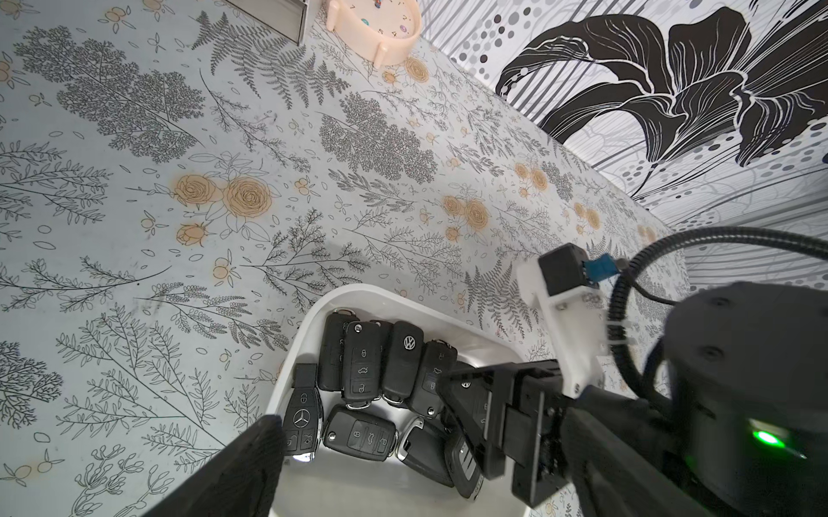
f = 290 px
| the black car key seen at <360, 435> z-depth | 258mm |
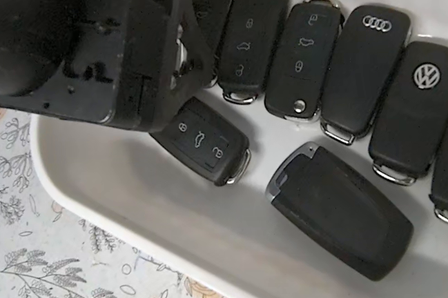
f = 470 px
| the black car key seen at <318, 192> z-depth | 238mm |
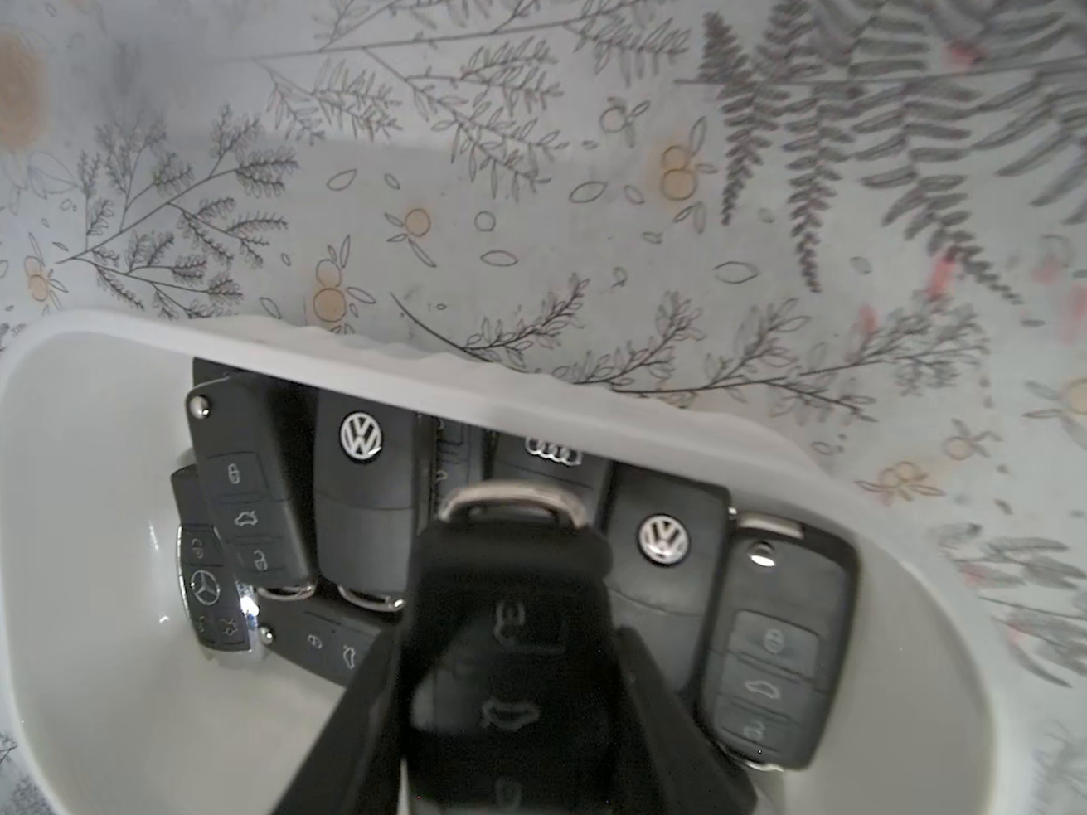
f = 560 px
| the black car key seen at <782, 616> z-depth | 146mm |
